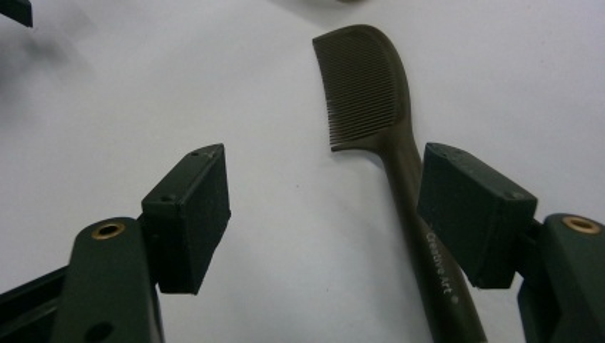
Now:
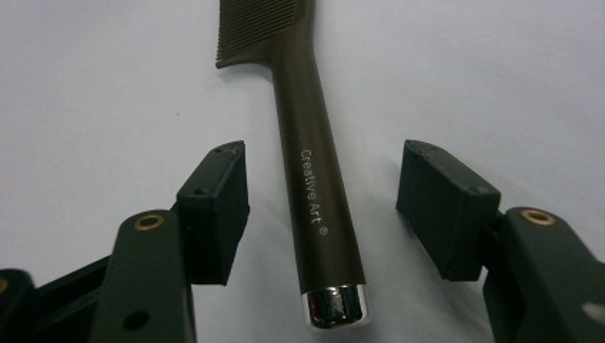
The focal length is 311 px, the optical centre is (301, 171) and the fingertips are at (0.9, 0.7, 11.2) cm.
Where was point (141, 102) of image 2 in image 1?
[263, 173]
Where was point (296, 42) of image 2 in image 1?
[402, 137]
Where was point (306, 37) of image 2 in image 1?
[409, 134]
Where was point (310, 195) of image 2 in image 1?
[439, 270]
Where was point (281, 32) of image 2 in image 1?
[388, 127]
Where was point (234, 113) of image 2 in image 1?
[345, 188]
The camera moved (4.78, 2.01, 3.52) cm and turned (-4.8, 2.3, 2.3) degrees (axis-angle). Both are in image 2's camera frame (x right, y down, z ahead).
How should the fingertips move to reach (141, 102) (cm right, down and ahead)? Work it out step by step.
Match in image 1: (263, 173)
Lens distortion: small
Corrected for the turn = (263, 173) rotated by (4.8, -2.3, -2.3) degrees = (250, 149)
Parallax in x = 250 - 141 = 109 px
Pixels from centre = 250 - 301 = -51 px
Depth = (focal length * move right - pixels from centre * move ahead) / parallax = (311 * 4.78 - (-51) * 3.52) / 109 = (1486.58 - (-179.52)) / 109 = 1666.1 / 109 = 15.3 cm
Right of the camera = (x - centre x) * depth / focal length = (141 - 301) * 15.3 / 311 = -7.9 cm
Down from the camera = (y - centre y) * depth / focal length = (102 - 171) * 15.3 / 311 = -3.4 cm
From the fingertips = (right, down, depth) - fingertips = (-7.9, -3.4, 15.3) - (0.9, 0.7, 11.2) = (-8.8, -4.1, 4.1) cm
Between the fingers? no
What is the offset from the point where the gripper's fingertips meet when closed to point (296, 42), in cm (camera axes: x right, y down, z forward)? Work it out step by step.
Match in image 1: (402, 137)
Lens distortion: small
Corrected for the turn = (402, 137) rotated by (4.8, -2.3, -2.3) degrees = (388, 107)
Parallax in x = 388 - 296 = 92 px
Pixels from centre = 388 - 301 = 87 px
Depth = (focal length * move right - pixels from centre * move ahead) / parallax = (311 * 4.78 - 87 * 3.52) / 92 = (1486.58 - 306.24) / 92 = 1180.34 / 92 = 12.8 cm
Right of the camera = (x - centre x) * depth / focal length = (296 - 301) * 12.8 / 311 = -0.2 cm
Down from the camera = (y - centre y) * depth / focal length = (42 - 171) * 12.8 / 311 = -5.3 cm
From the fingertips = (right, down, depth) - fingertips = (-0.2, -5.3, 12.8) - (0.9, 0.7, 11.2) = (-1.1, -6.0, 1.6) cm
Between the fingers? no
